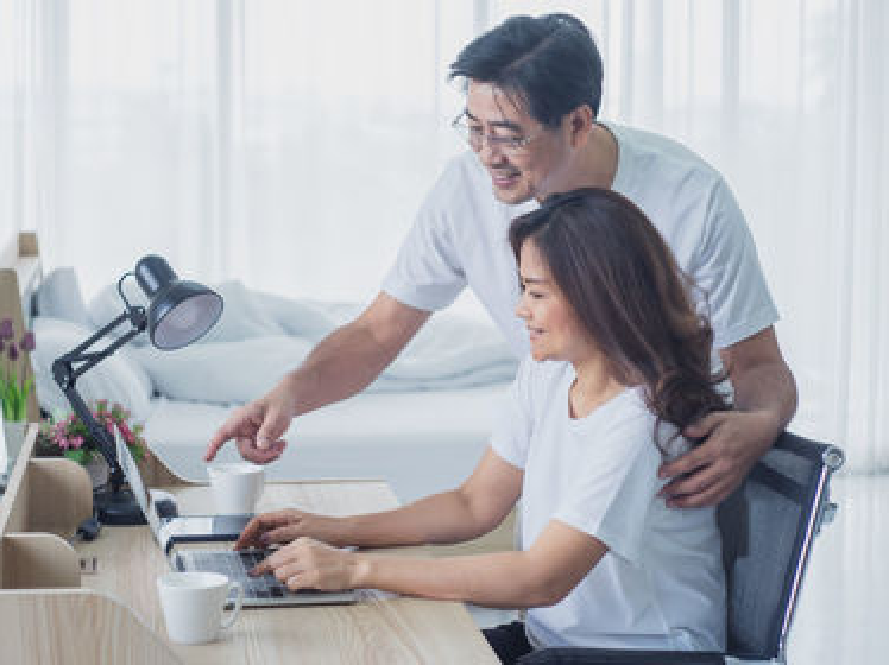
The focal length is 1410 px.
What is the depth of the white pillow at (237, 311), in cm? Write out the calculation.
Edges: (207, 333), (285, 332)
Actual span: about 23.3 cm
Span in the image = sqrt((285 - 207)^2 + (333 - 332)^2) = 78 px
Depth = focal length * actual span / span in the image = 1410 * 23.3 / 78 = 421.2 cm
